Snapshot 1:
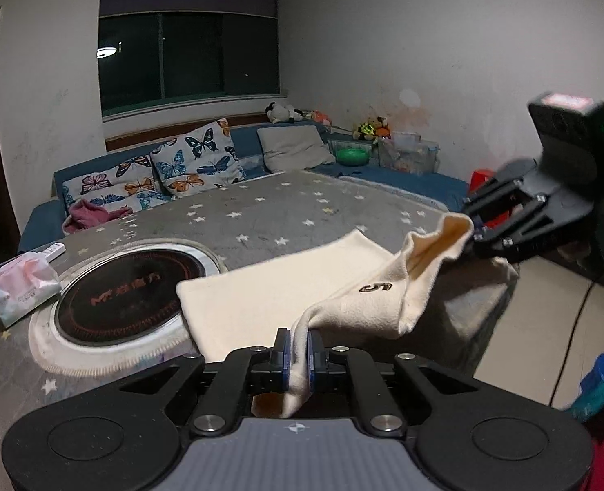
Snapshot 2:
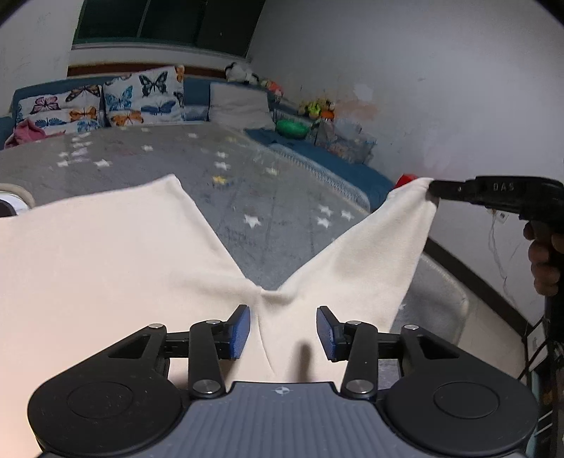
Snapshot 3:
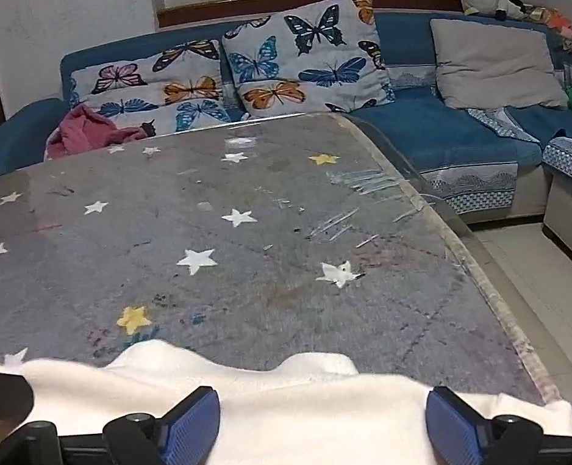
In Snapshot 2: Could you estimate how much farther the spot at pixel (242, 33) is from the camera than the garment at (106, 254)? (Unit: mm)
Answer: 2123
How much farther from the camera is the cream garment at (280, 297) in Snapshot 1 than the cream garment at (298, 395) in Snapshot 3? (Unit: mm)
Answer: 175
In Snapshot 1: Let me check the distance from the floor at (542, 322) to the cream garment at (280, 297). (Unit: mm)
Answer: 1614
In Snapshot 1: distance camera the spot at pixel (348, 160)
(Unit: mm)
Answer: 2312
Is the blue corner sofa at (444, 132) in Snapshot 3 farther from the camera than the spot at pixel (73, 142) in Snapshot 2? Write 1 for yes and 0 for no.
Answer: 1
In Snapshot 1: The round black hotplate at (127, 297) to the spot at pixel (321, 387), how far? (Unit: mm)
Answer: 351
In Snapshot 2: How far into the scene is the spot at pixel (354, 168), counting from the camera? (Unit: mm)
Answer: 1771
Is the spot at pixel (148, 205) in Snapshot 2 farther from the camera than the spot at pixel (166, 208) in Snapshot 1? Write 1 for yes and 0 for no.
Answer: 0
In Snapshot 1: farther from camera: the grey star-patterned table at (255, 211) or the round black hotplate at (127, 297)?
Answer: grey star-patterned table
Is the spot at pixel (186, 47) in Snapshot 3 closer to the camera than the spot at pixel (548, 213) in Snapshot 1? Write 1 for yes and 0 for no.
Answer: 0
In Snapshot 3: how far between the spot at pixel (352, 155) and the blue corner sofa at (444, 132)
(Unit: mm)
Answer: 1148
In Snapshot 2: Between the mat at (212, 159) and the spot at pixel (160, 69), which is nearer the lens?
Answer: mat at (212, 159)
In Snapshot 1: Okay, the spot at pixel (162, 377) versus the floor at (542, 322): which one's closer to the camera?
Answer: spot at pixel (162, 377)
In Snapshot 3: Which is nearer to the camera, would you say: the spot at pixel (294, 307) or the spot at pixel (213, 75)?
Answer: spot at pixel (294, 307)
